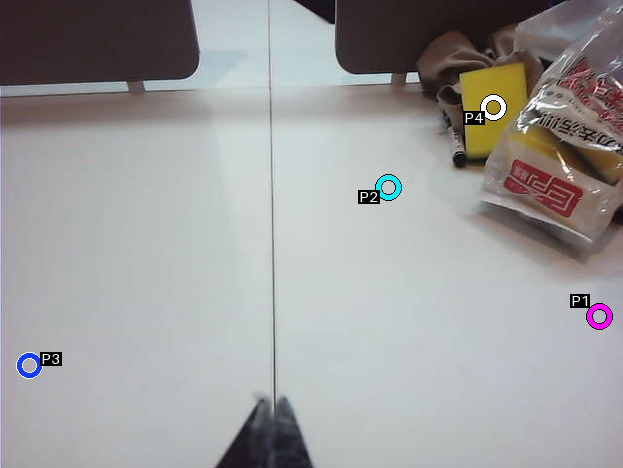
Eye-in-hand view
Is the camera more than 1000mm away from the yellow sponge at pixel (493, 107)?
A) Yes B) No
B
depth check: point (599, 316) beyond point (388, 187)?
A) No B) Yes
A
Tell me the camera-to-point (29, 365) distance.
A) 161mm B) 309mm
B
